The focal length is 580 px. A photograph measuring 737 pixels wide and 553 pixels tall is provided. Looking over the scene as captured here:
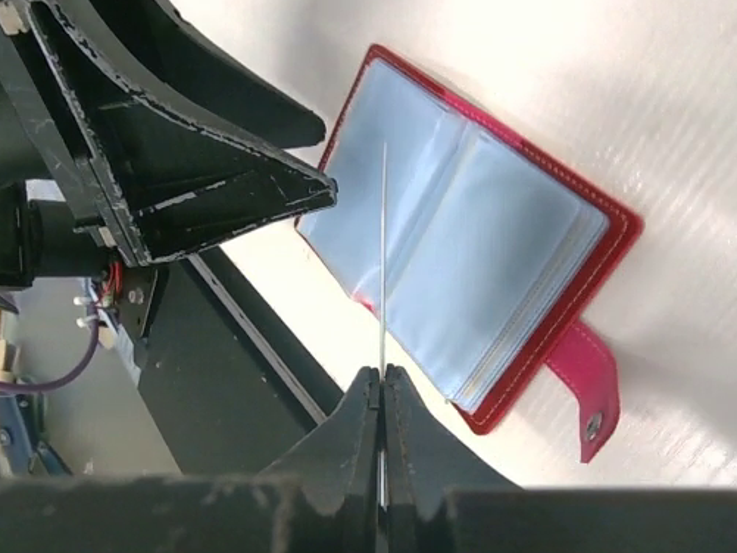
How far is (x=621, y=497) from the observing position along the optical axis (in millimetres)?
32

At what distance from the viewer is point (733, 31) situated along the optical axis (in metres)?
0.169

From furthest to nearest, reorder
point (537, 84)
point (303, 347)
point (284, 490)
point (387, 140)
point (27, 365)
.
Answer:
point (27, 365)
point (303, 347)
point (387, 140)
point (537, 84)
point (284, 490)

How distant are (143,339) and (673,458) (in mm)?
396

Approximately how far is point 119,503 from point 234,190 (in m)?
0.206

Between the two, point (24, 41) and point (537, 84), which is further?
point (537, 84)

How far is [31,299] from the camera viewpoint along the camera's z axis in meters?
0.716

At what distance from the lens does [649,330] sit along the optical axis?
184 millimetres

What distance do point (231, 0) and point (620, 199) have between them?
0.952ft

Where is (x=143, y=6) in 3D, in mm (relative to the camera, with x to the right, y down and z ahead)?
(-92, -110, 243)

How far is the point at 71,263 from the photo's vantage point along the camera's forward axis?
461 millimetres

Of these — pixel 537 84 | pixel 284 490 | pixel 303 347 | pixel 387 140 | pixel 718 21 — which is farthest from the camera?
pixel 303 347

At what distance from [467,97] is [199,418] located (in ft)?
0.930

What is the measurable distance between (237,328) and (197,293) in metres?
0.051

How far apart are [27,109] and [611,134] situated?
0.197 metres

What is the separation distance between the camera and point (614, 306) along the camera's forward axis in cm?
19.3

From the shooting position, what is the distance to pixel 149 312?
44.7cm

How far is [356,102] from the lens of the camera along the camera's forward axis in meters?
0.284

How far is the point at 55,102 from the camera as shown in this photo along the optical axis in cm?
19.8

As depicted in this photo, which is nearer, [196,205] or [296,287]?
[196,205]

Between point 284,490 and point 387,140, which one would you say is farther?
point 387,140

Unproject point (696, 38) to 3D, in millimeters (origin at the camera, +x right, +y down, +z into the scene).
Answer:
(101, -73, 177)

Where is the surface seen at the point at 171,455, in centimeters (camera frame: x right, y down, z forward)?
(-15.1, 13.7, 43.5)
